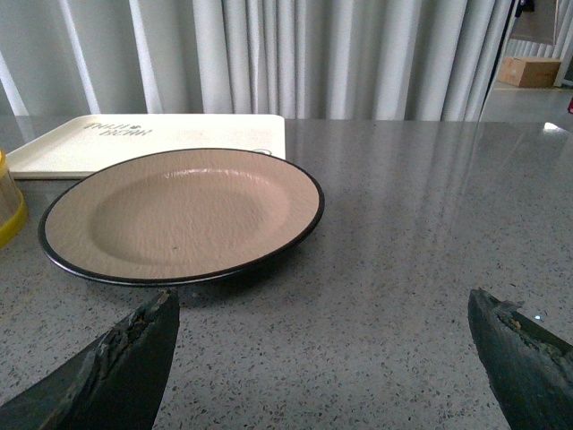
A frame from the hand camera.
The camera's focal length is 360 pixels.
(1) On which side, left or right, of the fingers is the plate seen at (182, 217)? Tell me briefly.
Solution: I'd say left.
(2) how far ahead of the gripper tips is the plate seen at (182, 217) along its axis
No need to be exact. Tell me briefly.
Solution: 21 centimeters forward.
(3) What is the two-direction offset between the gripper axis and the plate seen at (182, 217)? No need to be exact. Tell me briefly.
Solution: It's 10 centimeters left and 9 centimeters down.
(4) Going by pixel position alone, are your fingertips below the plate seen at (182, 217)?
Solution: Yes.
